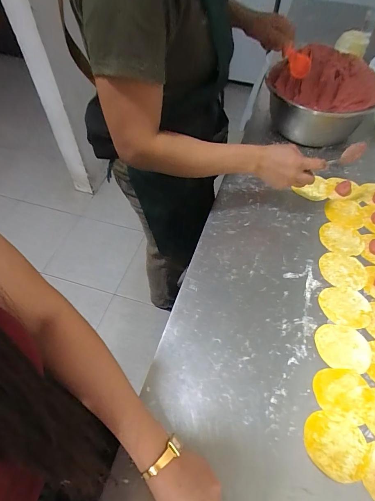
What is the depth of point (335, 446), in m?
0.45
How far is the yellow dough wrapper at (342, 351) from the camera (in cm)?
53.1
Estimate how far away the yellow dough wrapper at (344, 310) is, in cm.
57.2
